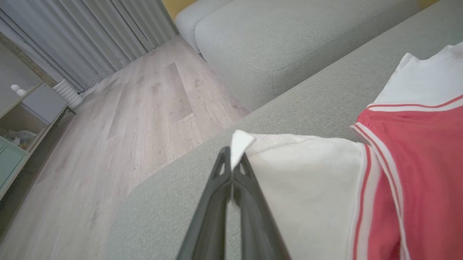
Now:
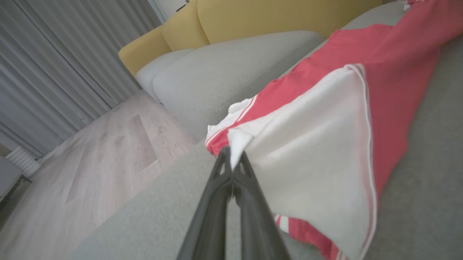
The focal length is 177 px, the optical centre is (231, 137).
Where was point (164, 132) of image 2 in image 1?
[200, 85]
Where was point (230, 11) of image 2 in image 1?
out of view
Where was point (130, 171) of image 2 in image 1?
[166, 120]
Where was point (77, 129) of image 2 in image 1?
[115, 69]
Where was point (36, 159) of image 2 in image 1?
[78, 92]
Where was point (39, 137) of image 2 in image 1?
[81, 72]
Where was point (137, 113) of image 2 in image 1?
[174, 61]
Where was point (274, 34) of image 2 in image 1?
out of view
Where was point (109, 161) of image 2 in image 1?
[146, 106]
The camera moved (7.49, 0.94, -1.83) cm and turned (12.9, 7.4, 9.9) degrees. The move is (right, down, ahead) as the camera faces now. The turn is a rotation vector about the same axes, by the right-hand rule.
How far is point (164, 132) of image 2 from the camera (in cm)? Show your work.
In image 1: (200, 85)
Lens distortion: small
With the camera's turn undone = (200, 85) rotated by (-12.9, -7.4, -9.9) degrees = (172, 133)
Disparity in x = 172 - 164 = 8 px, too small to triangulate
Estimated depth ≈ 135.6 cm
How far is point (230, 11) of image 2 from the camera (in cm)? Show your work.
In image 1: out of view, so can't triangulate
Estimated depth ≈ 101.9 cm
